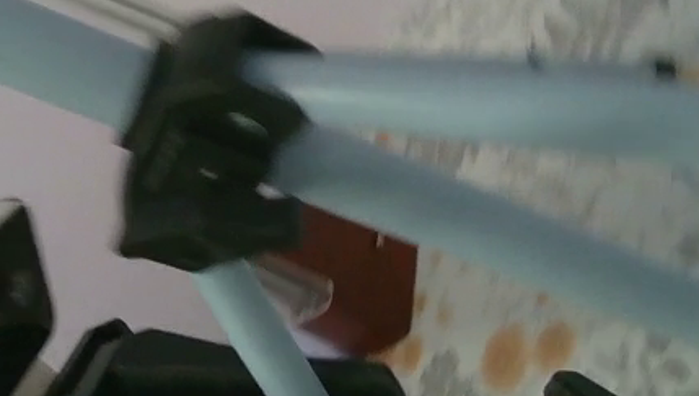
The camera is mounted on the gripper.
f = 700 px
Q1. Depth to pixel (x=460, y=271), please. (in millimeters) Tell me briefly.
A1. Pixel (x=460, y=271) is at a depth of 519mm.

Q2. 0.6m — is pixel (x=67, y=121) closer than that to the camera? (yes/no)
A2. No

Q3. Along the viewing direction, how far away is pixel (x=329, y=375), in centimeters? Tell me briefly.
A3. The range from the camera to pixel (x=329, y=375) is 17.8cm.

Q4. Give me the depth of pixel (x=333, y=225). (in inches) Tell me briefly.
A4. Pixel (x=333, y=225) is at a depth of 22.0in.

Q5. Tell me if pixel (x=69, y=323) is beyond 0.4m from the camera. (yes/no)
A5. Yes

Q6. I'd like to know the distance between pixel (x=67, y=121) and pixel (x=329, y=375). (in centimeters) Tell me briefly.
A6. The distance separating pixel (x=67, y=121) and pixel (x=329, y=375) is roughly 66.7cm.

